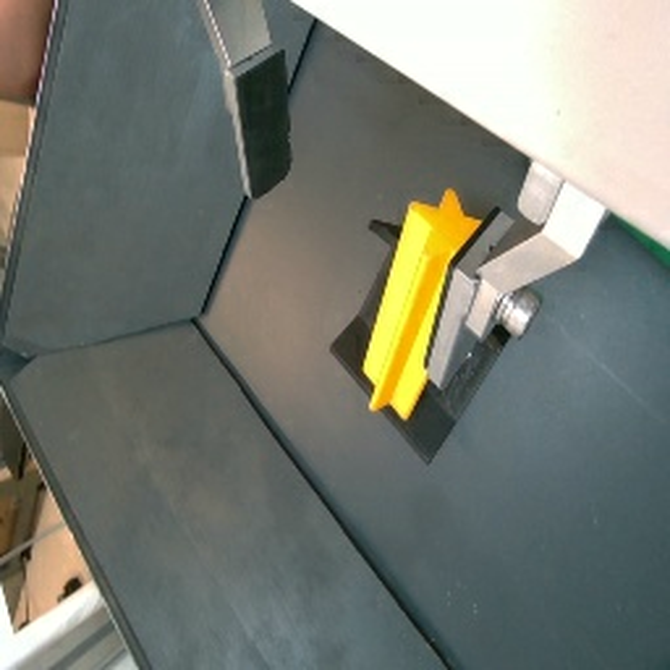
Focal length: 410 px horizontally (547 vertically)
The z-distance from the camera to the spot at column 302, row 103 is 42.2 centimetres.
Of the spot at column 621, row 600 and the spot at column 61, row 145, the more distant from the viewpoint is the spot at column 61, row 145.
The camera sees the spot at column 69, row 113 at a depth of 40.6 centimetres.
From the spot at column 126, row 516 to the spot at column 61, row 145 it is 29.9 centimetres.
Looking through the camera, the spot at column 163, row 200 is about 45.0 centimetres away.
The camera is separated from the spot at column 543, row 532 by 34.3 centimetres.
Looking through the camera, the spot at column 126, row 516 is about 43.3 centimetres away.
